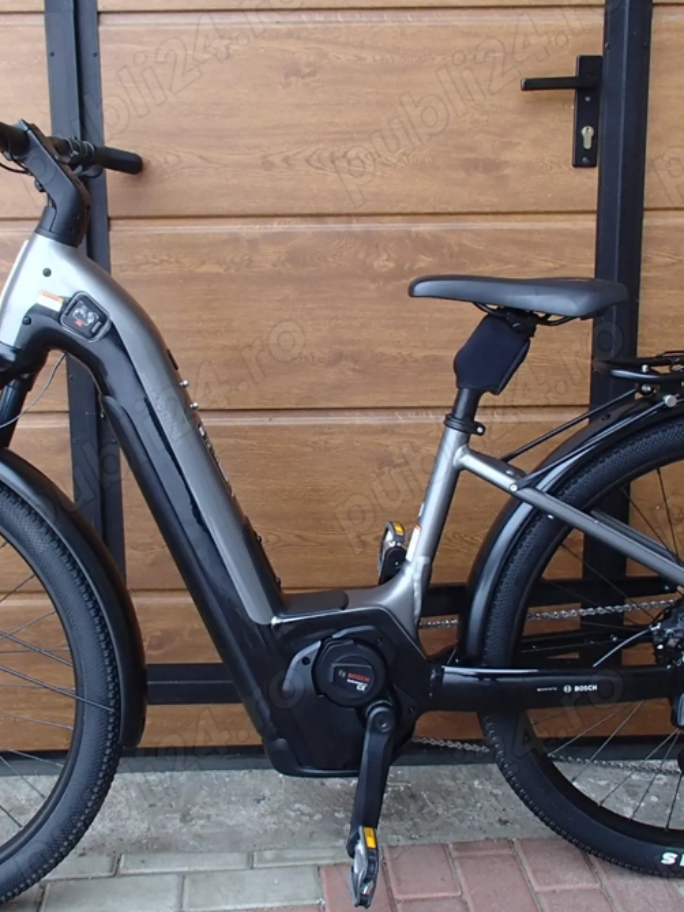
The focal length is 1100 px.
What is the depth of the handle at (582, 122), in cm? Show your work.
Edges: (580, 55), (580, 168)
Real span ≈ 17.3 cm
Span in pixels = 168 - 55 = 113 px
Depth = focal length · real span / span in pixels = 1100 · 17.3 / 113 = 168.4 cm
